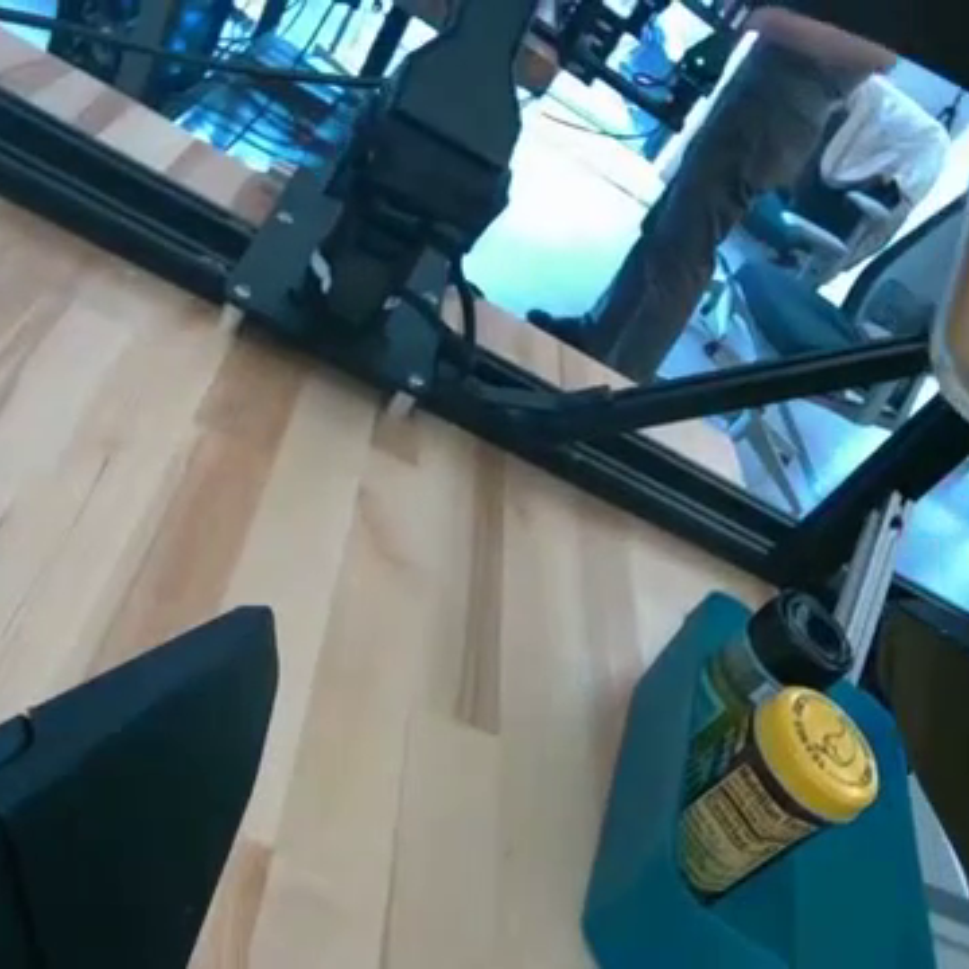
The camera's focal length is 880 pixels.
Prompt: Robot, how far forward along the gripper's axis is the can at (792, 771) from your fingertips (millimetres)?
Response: 155 millimetres

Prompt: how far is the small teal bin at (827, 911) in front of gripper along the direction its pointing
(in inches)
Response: 8.0 inches

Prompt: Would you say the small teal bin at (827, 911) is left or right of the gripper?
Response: Right

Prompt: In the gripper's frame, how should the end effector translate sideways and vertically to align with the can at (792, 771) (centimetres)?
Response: 8.6 centimetres to the right, then 13.9 centimetres down

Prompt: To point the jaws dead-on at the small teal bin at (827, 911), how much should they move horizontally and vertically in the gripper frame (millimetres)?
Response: 129 millimetres to the right, then 252 millimetres down

